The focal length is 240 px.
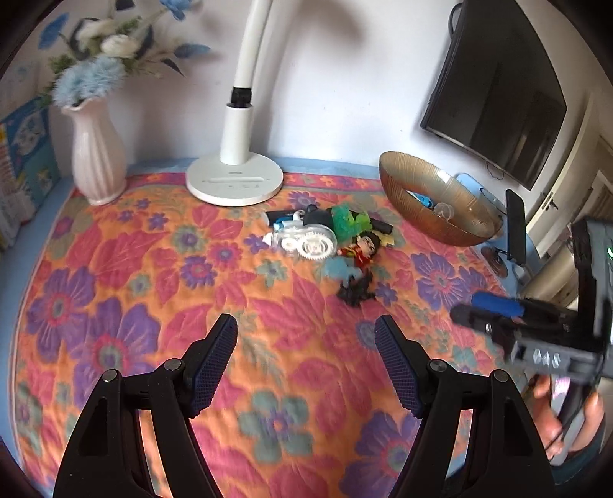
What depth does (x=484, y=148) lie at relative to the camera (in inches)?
18.05

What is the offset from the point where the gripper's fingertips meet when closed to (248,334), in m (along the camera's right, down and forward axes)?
(-0.048, 0.035, 0.066)

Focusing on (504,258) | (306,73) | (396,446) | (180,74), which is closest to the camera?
(396,446)

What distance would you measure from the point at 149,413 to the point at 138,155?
44.2 centimetres

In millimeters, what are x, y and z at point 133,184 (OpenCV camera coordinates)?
(-273, -115, 293)

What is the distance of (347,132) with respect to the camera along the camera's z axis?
1.522 ft

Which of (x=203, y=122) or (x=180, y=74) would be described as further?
(x=203, y=122)

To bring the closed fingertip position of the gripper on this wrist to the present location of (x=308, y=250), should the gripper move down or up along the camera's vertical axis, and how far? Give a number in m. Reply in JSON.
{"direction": "up", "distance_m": 0.041}

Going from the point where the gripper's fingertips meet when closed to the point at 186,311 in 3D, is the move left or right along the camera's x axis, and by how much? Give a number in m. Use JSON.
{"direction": "left", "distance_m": 0.108}

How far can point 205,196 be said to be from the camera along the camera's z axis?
29.4 cm

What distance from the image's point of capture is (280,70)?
0.324 metres

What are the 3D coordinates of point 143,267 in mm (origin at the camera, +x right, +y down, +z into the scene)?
(-171, 12, 210)

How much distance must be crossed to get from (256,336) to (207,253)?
0.360 feet

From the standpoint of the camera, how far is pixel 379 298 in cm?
25.8

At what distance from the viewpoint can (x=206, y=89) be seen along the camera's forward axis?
0.309 meters

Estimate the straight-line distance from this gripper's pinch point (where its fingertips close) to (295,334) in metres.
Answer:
0.085

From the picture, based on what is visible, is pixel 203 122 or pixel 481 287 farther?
pixel 203 122

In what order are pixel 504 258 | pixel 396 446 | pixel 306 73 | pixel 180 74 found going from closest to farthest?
pixel 396 446, pixel 180 74, pixel 306 73, pixel 504 258

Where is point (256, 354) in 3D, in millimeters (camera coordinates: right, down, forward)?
(-40, 84, 186)

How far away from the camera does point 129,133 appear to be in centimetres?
30.7

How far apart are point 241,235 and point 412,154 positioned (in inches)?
20.68

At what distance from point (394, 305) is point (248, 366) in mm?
175

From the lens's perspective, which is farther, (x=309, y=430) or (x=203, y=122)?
(x=203, y=122)

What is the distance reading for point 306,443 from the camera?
140 mm

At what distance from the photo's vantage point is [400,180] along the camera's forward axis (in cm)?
47.6

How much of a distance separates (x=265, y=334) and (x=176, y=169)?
316 millimetres

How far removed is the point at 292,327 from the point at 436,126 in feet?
1.567
